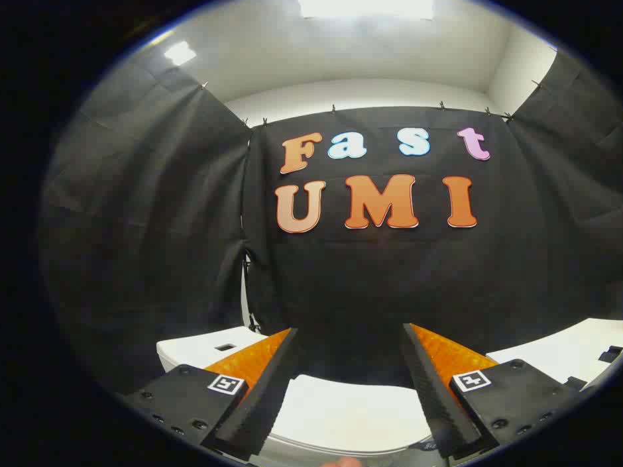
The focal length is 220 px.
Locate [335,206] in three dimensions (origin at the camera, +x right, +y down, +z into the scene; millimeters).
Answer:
(134, -183, 1258)

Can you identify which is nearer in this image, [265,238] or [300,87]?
[265,238]

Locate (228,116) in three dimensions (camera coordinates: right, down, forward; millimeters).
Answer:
(-695, -1026, 1366)

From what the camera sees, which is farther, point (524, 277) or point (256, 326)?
point (256, 326)

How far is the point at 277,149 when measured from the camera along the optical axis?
153.1 centimetres

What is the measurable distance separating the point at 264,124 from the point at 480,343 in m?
2.412

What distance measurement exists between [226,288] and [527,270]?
1.853 meters

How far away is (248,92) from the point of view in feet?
7.528

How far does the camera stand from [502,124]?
934 mm

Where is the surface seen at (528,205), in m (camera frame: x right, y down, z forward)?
(1.283, -0.228, 0.807)

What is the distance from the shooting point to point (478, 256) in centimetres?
90.4

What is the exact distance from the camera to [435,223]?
102.3 cm

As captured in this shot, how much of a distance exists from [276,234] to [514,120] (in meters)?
2.065

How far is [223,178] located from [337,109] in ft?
3.705

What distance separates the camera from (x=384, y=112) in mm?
1276

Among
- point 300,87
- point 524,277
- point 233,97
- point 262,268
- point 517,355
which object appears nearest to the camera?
point 517,355

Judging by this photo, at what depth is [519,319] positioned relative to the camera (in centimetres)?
70.7

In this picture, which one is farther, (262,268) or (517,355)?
(262,268)

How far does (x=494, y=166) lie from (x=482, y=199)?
31.1cm

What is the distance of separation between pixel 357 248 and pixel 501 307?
3.080 ft

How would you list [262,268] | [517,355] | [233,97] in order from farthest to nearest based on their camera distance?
[233,97] > [262,268] > [517,355]

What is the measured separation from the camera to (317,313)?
1.221 meters

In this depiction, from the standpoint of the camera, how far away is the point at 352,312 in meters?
1.125
